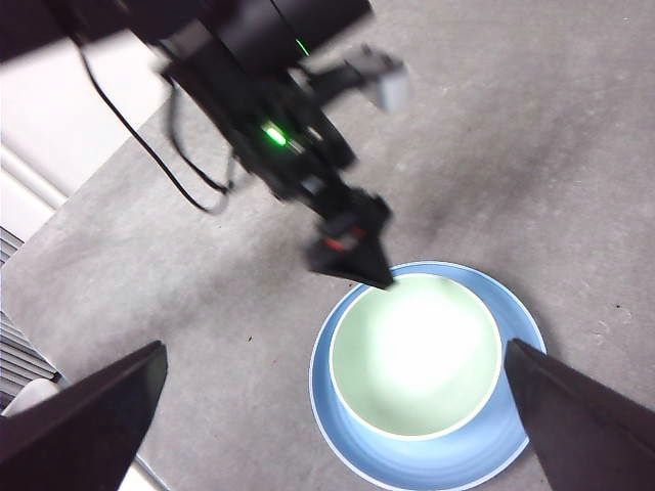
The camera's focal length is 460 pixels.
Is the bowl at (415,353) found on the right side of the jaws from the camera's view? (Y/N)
Y
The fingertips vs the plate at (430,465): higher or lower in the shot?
higher
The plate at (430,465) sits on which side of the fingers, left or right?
right
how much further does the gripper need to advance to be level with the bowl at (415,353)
24.4 centimeters
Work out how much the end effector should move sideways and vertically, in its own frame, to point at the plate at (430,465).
7.3 centimeters right, 21.8 centimeters down
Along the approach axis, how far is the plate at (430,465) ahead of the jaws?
16.8 centimeters
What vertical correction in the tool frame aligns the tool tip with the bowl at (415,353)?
16.8 centimeters down
